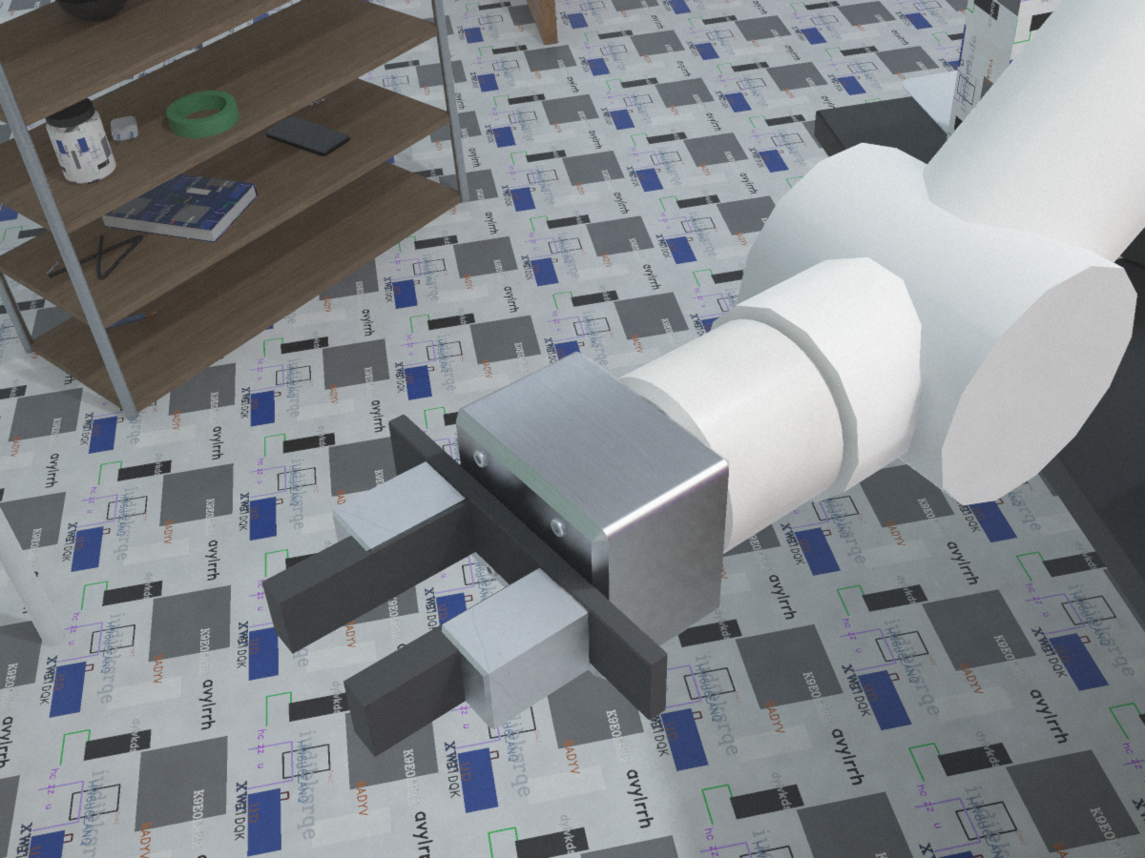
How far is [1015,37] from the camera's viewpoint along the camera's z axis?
93.9 centimetres

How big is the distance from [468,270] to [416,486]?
6.032 ft

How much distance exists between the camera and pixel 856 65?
262.1 cm

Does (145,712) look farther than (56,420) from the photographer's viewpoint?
No

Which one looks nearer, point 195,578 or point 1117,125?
point 1117,125

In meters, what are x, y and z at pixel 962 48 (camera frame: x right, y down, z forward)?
(0.312, -0.305, 1.011)

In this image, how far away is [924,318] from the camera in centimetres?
37.0

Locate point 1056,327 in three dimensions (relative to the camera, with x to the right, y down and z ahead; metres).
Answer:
(0.142, -0.030, 0.371)

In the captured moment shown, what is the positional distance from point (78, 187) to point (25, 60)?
0.179 meters

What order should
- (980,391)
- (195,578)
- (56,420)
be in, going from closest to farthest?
(980,391) < (195,578) < (56,420)

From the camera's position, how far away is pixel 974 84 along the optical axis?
3.299 ft

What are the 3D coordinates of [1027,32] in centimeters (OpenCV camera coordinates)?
(33.8, -29.5, 93.9)

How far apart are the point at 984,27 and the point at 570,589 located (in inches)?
31.94

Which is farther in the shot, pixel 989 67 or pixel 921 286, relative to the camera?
pixel 989 67

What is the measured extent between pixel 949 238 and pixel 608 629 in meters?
0.165

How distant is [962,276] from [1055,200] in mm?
39

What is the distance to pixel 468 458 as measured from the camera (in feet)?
1.131

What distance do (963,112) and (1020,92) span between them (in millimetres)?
690

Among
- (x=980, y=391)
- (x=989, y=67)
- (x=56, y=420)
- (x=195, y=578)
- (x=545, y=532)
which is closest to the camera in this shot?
(x=545, y=532)

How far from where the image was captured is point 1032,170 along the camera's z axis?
0.378 metres

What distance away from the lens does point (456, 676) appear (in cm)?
30.6

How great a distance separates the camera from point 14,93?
5.384 feet

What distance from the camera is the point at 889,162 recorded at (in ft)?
1.348
